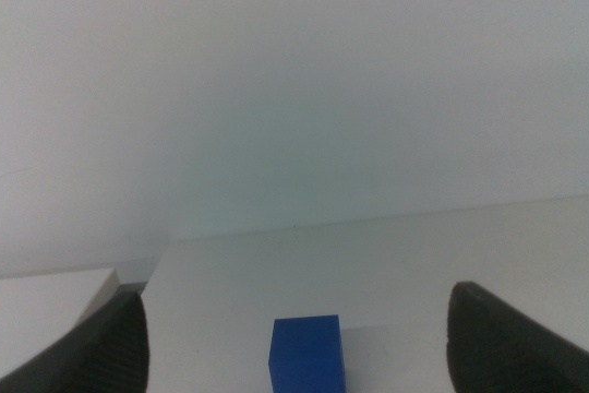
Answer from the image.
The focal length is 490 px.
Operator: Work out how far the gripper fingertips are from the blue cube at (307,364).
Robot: 23.2 cm
